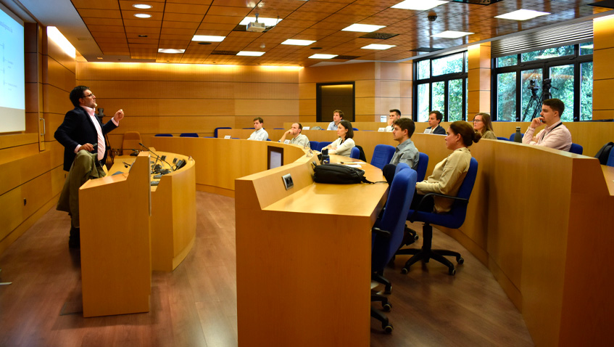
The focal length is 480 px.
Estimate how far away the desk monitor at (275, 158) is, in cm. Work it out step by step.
Endpoints: (270, 145), (270, 169)
Real size ~ 31.4 cm
Size in pixels = 169 - 145 = 24 px
Depth = focal length * real size / size in pixels = 480 * 31.4 / 24 = 628.0 cm
